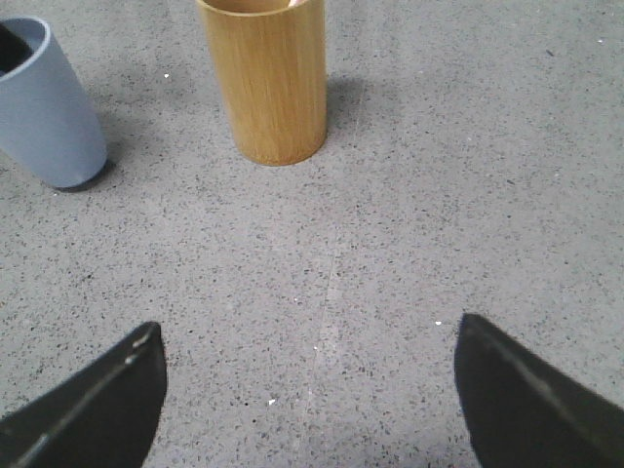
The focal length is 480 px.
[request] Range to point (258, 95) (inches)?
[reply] 12.9
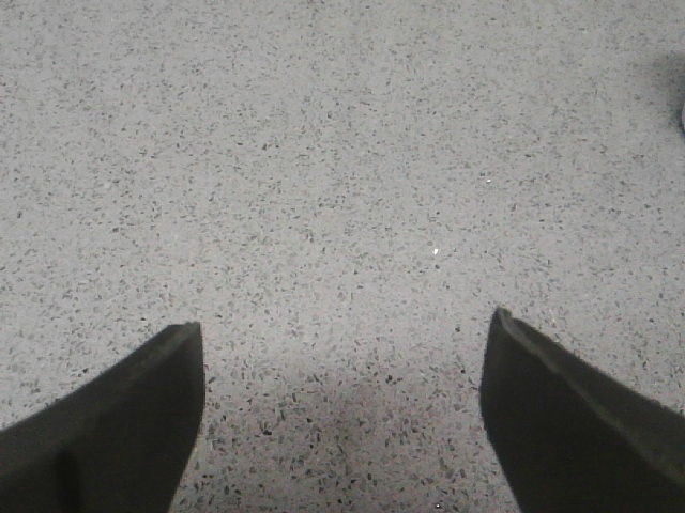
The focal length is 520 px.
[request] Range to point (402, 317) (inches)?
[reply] 9.7
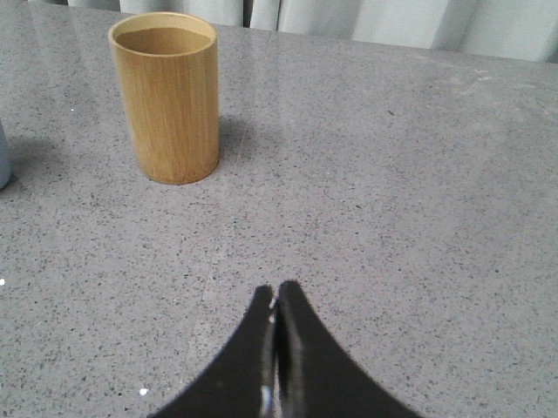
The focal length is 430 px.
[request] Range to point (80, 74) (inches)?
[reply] 20.8
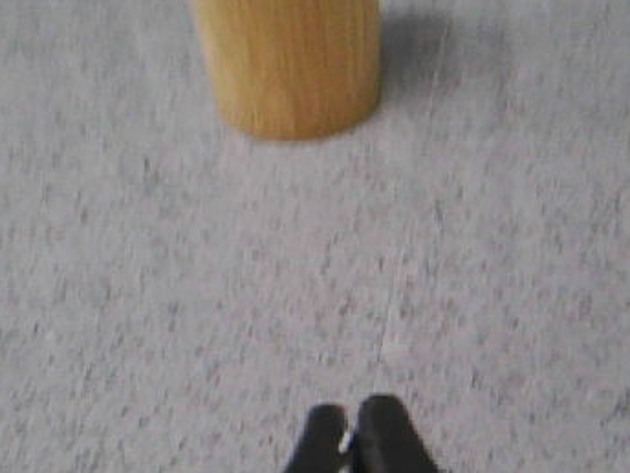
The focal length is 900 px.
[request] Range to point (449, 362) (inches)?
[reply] 12.2
